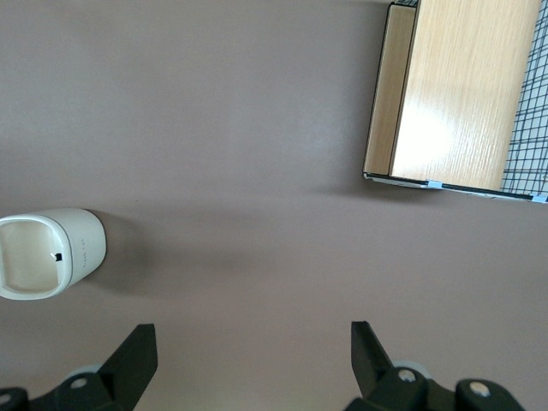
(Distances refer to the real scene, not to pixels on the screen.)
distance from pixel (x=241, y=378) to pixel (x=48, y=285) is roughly 39.3 cm
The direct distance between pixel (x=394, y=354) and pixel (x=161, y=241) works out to 50.7 cm.
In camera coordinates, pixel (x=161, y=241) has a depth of 62.1 cm.
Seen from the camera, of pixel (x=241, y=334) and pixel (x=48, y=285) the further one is pixel (x=241, y=334).
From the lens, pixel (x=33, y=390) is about 66.1 cm away.
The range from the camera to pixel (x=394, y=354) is 65.2 cm.
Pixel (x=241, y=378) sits 65.9 cm from the camera.
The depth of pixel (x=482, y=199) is 61.2 cm.
